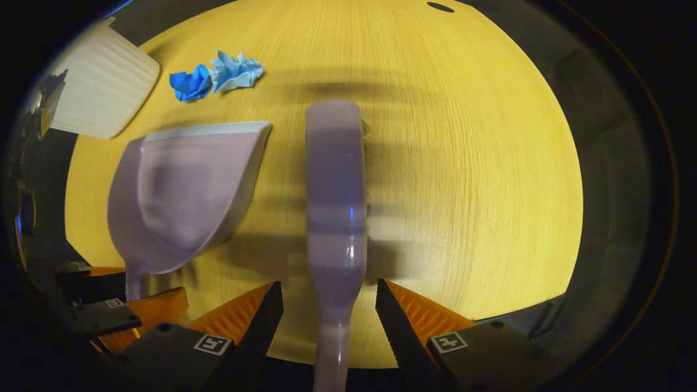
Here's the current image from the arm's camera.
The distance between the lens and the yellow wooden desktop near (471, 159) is 0.17 m.
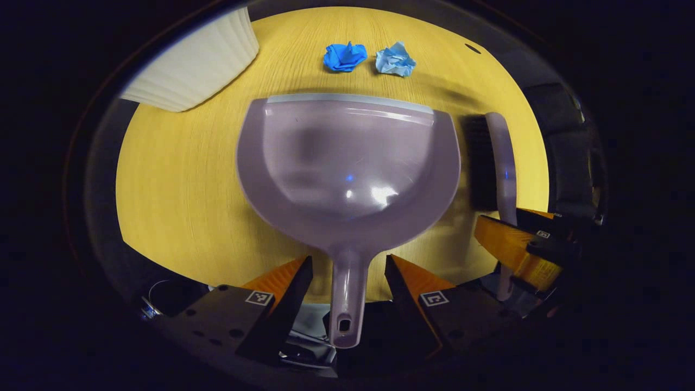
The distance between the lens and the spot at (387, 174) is 0.16 m.
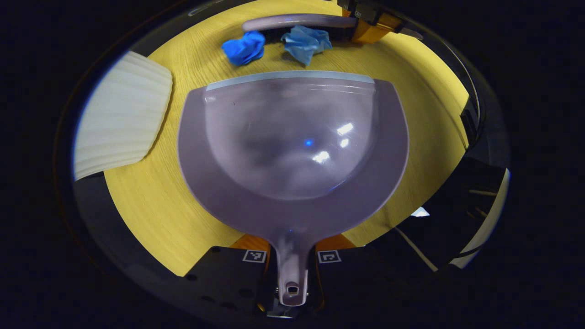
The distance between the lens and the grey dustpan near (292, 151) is 0.13 m.
